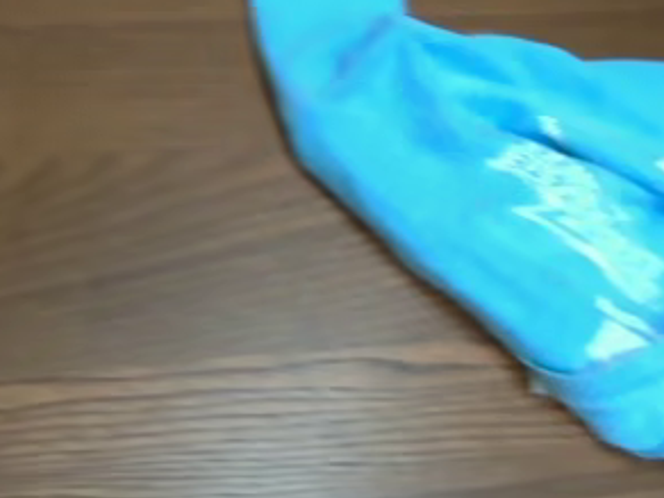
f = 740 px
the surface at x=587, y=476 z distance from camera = 14.4 inches
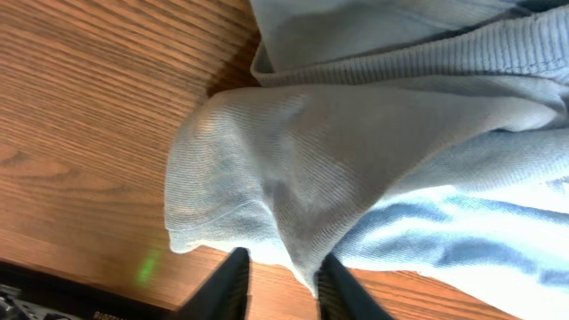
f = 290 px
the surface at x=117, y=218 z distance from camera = 7.9 inches
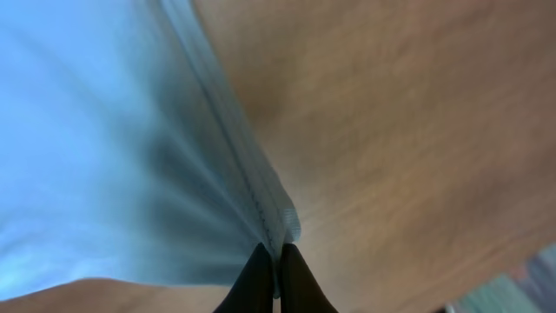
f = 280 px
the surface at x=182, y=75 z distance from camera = 9.2 inches
